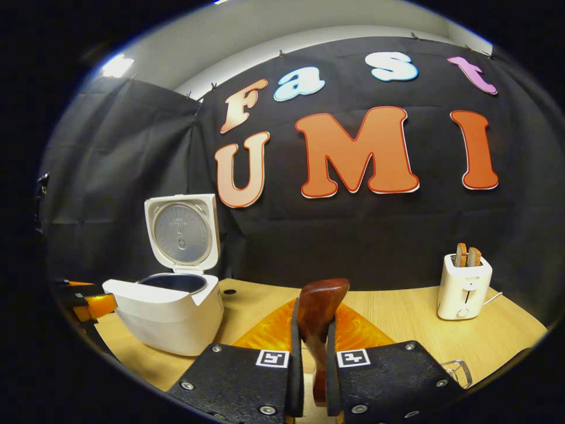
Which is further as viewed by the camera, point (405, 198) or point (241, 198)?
point (241, 198)

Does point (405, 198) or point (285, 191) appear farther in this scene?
point (285, 191)

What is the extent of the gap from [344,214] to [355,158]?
0.193 m

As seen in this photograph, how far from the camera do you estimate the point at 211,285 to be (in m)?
0.420

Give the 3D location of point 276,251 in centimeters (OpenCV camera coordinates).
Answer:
(-2.5, 16.5, 68.0)

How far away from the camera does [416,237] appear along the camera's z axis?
449 mm

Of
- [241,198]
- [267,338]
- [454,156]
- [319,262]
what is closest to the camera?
[267,338]

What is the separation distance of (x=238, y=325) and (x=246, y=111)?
949 millimetres

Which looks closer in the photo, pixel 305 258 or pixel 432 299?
pixel 432 299

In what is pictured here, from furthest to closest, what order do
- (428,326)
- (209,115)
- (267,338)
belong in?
(209,115) → (428,326) → (267,338)

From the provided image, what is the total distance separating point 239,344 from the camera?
0.233 feet

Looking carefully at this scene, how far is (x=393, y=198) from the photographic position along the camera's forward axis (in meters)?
0.462

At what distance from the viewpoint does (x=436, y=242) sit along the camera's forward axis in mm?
417

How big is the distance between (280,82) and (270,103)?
0.156 metres

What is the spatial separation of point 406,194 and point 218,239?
545 millimetres

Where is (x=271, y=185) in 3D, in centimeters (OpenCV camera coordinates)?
(-4.1, -10.3, 64.9)

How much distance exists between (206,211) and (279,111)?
19.74 inches

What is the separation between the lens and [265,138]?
65.0cm

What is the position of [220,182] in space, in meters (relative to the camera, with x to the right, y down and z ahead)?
(-0.276, -0.145, 0.798)

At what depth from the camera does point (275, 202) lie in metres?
0.647

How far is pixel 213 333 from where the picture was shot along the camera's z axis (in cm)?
32.6

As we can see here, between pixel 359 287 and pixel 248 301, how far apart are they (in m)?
0.405

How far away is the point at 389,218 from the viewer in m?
0.479
